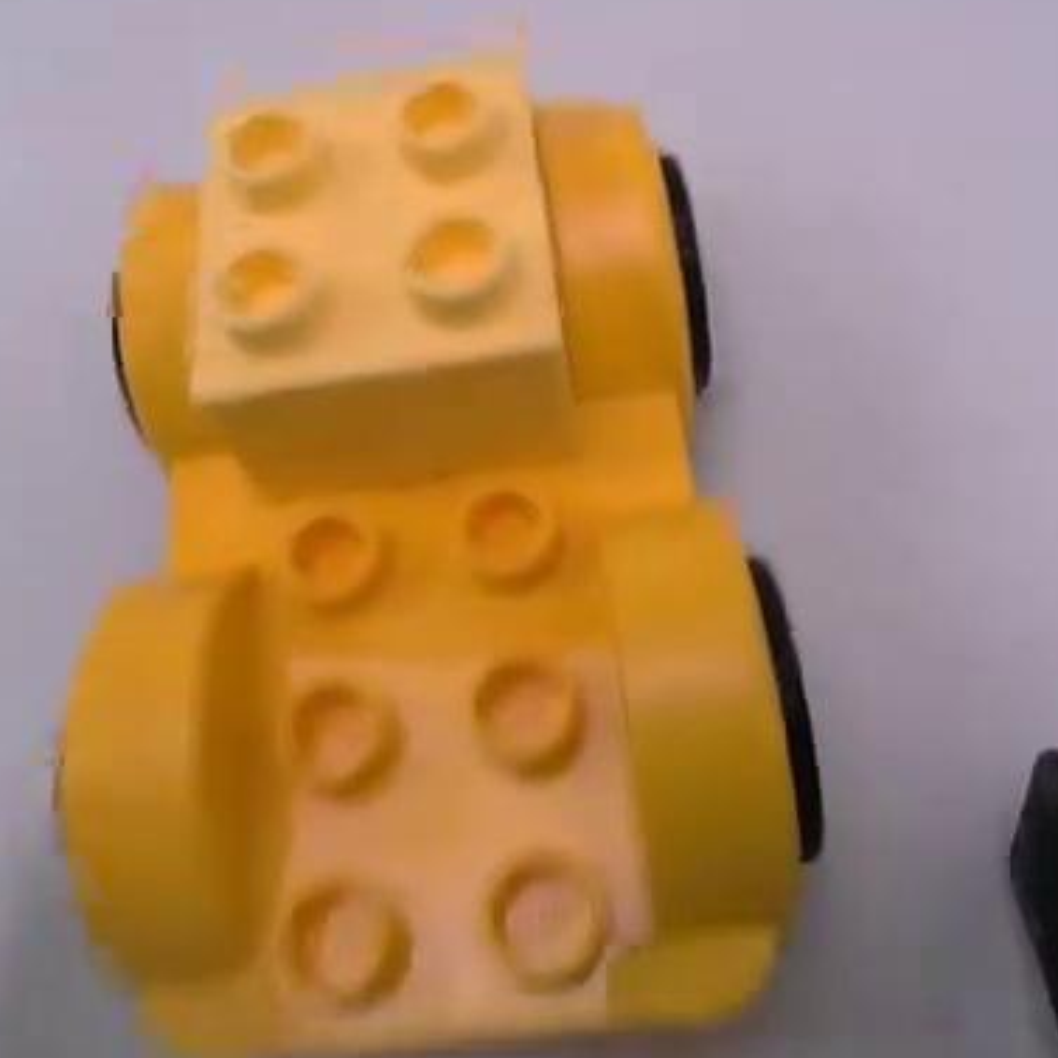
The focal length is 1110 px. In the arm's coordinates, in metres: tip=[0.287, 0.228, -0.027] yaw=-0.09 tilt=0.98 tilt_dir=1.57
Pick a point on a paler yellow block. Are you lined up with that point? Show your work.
Paler yellow block: at (388, 268)
Where the gripper would land if it went straight down: (483, 823)
Offset right in the picture ≈ -0.004 m
Offset up in the picture ≈ 0.039 m
Picture right, in the arm's axes = (cos(yaw), sin(yaw)) = (cos(-0.09), sin(-0.09)) = (0.996, -0.090)
Picture up, in the arm's axes = (-sin(yaw), cos(yaw)) = (0.090, 0.996)
Move = offset right × picture right + offset up × picture up = -0.004 × (0.996, -0.090) + 0.039 × (0.090, 0.996) = (0.000, 0.039) m
Target = tip + move = (0.287, 0.228) + (0.000, 0.039) = (0.287, 0.267) m
Distance to move = √(0.000² + 0.039²) = 0.039 m
Lined up (within 0.02 m)? 0.039 ≥ 0.02, so no
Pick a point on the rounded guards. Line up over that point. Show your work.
Rounded guards: at (700, 717)
Where the gripper would land if it went straight down: (483, 823)
Offset right in the picture ≈ 0.018 m
Offset up in the picture ≈ 0.003 m
Picture right, in the arm's axes = (cos(yaw), sin(yaw)) = (cos(-0.09), sin(-0.09)) = (0.996, -0.090)
Picture up, in the arm's axes = (-sin(yaw), cos(yaw)) = (0.090, 0.996)
Move = offset right × picture right + offset up × picture up = 0.018 × (0.996, -0.090) + 0.003 × (0.090, 0.996) = (0.018, 0.001) m
Target = tip + move = (0.287, 0.228) + (0.018, 0.001) = (0.305, 0.229) m
Distance to move = √(0.018² + 0.001²) = 0.018 m
Lined up to begin with (within 0.02 m)? 0.018 < 0.02, so yes
